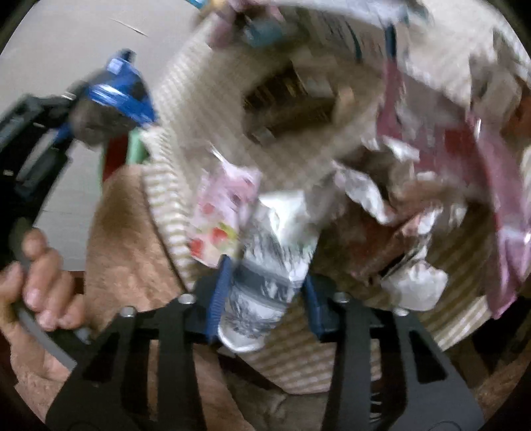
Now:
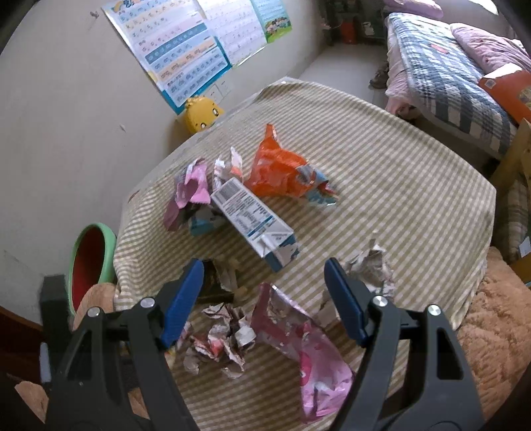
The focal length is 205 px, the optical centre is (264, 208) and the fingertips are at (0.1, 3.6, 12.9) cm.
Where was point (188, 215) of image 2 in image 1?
[242, 22]
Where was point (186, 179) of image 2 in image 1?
out of view
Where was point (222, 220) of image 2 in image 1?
[292, 26]
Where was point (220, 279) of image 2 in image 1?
[306, 87]
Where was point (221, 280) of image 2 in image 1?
[308, 88]
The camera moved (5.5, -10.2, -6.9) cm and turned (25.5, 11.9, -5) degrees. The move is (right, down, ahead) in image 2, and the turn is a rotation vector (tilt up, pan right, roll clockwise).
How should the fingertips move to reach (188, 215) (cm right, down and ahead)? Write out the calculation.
Match in image 1: (242, 22)
Lens distortion: too large to triangulate
Estimated depth ≈ 24.2 cm
Right of the camera ≈ -9.4 cm
Down from the camera ≈ 0.8 cm
Offset = (right, down, depth) - fingertips = (-9.4, 0.8, 24.2) - (0.1, 3.6, 12.9) = (-9.5, -2.8, 11.3) cm
Between the fingers? no
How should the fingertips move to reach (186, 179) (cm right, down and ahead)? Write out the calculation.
Match in image 1: out of view, so can't triangulate
Estimated depth ≈ 23.6 cm
Right of the camera ≈ -9.5 cm
Down from the camera ≈ -3.6 cm
Offset = (right, down, depth) - fingertips = (-9.5, -3.6, 23.6) - (0.1, 3.6, 12.9) = (-9.6, -7.2, 10.7) cm
Between the fingers? no
